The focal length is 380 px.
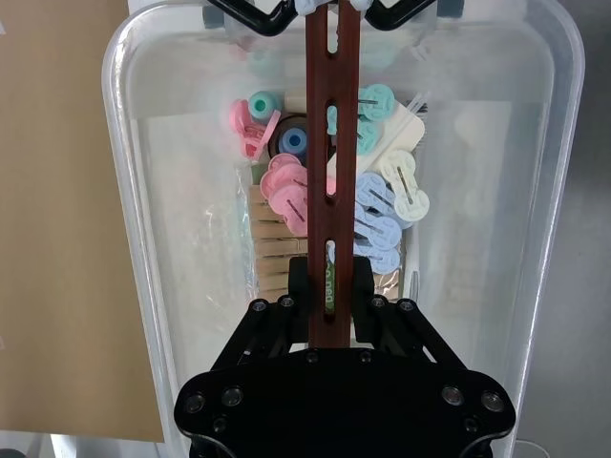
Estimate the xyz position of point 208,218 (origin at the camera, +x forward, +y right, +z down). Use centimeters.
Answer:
(35.5, -9.0, -1.1)

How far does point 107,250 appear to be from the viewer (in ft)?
1.325

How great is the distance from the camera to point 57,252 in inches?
16.11

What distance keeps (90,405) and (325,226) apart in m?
0.475

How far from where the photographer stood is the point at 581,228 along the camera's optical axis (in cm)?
78.0

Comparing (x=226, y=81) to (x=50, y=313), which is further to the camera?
(x=50, y=313)

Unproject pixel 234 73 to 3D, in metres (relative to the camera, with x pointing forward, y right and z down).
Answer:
(0.303, -0.056, -0.126)

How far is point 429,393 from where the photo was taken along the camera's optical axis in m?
0.110

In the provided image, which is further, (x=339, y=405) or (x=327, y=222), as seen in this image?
(x=327, y=222)

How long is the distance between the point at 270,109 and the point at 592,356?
1.065m

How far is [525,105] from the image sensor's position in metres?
0.290

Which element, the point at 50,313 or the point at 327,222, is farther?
the point at 50,313

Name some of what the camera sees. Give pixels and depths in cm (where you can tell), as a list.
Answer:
- handle (330, 143)
- pegs (376, 204): 29.4 cm

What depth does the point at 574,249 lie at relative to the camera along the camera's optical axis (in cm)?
80.0

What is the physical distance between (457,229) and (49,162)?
1.326 feet

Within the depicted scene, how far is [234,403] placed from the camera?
0.107 metres

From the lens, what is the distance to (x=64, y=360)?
0.454m

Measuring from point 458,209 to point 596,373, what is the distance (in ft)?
3.156
